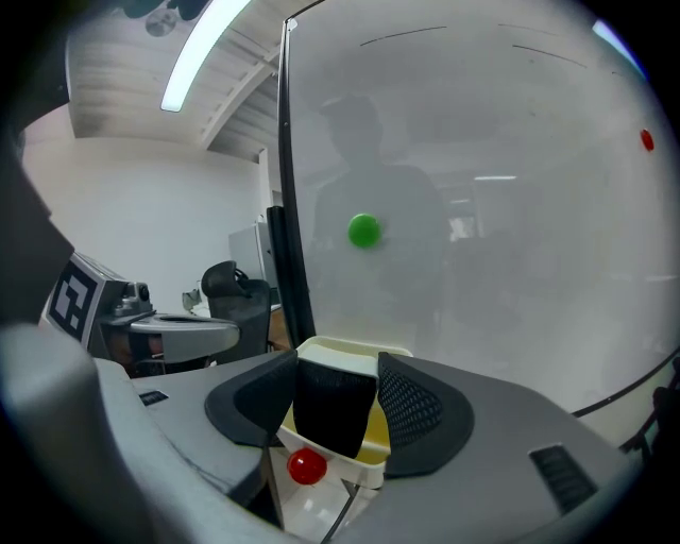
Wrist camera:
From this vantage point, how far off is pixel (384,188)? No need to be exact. Somewhere near 14 centimetres.
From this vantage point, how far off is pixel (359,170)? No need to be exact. Somewhere near 15 centimetres.
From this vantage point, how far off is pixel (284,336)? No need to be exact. Somewhere near 73 centimetres.
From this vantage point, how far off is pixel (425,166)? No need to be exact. Somewhere near 12 centimetres.
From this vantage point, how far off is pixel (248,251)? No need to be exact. Somewhere near 191 centimetres.
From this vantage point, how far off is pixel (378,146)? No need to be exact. Somewhere near 14 centimetres.
